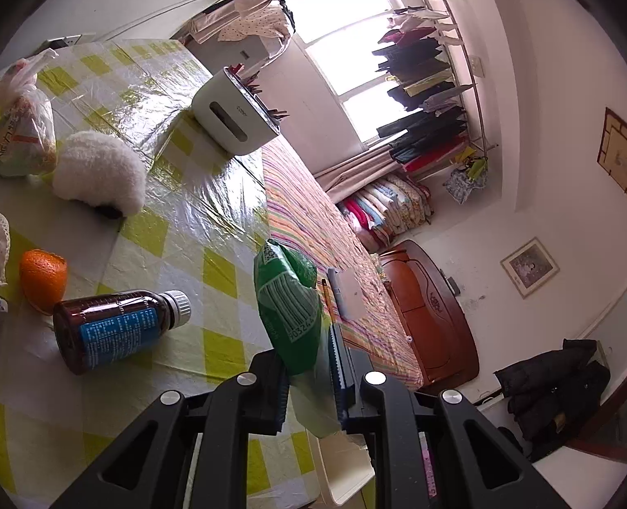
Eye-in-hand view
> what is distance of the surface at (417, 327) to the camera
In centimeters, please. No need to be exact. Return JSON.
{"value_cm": 214}
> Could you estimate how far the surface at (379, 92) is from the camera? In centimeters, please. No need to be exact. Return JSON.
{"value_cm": 240}
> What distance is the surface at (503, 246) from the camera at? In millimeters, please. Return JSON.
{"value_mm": 2161}
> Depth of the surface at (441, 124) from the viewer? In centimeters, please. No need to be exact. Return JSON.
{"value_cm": 215}
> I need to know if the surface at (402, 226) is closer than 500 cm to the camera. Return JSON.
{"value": true}
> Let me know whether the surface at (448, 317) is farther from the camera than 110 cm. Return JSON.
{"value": true}
